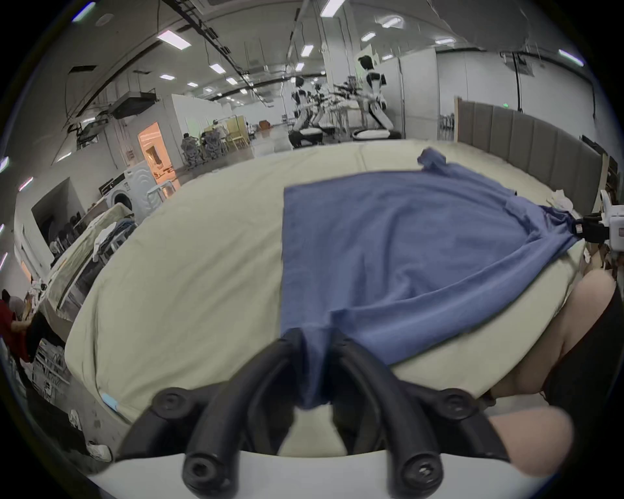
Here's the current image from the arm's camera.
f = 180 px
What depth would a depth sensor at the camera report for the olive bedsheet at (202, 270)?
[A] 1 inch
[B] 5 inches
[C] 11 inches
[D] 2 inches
[C]

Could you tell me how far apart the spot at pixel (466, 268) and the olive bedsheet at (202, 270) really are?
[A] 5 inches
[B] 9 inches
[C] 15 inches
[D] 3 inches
[C]

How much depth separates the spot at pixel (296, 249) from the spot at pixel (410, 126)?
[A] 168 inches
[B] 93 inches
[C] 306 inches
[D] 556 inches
[B]

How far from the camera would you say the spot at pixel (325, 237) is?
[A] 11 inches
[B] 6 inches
[A]

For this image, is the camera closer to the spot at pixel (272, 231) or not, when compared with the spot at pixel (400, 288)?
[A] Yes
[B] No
[B]

